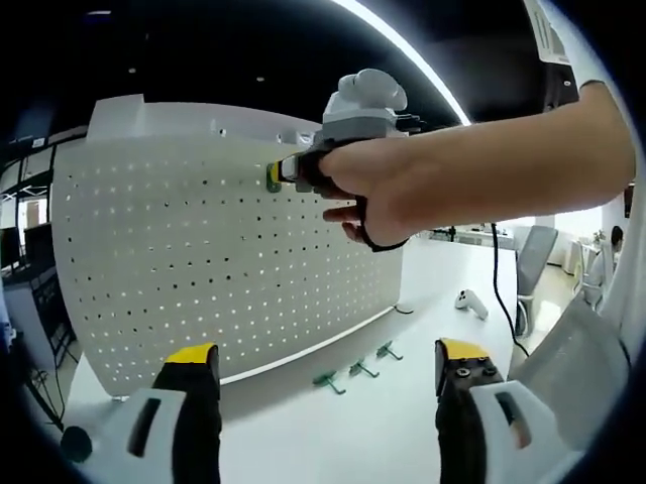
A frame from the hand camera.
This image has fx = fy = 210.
**Question:** Need depth of the small white controller at (469, 303) from the camera.
A) 60.2in
B) 19.2in
C) 10.8in
D) 34.0in
**Answer:** B)

**Question:** When you look at this picture and think about how far things are from the camera, which would you say is nearer, point (433, 277) or point (291, 296)?
A) point (433, 277)
B) point (291, 296)
**Answer:** B)

**Question:** camera to point (321, 363) distance pls
A) 8.9in
B) 13.6in
**Answer:** B)

**Question:** Point (264, 366) is further than point (294, 397) by how much?
A) 2.3in
B) 0.6in
C) 1.2in
**Answer:** A)

